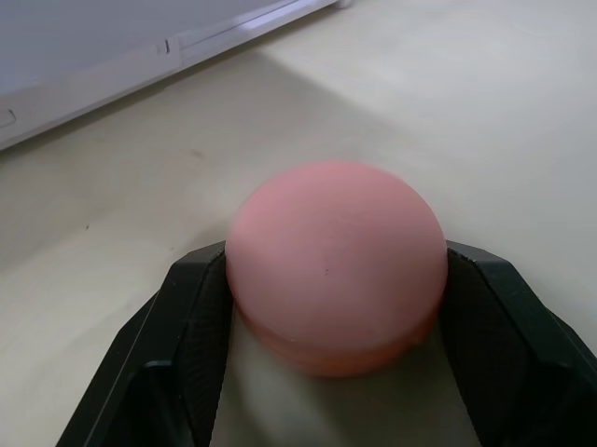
d(point column 370, row 159, the round pink makeup sponge at column 335, row 262) (inches)	2.4
camera depth of the round pink makeup sponge at column 335, row 262 (inches)	3.0
closest to lens, point column 62, row 268 or point column 418, row 328	point column 418, row 328
point column 370, row 159 camera range (inches)	4.9
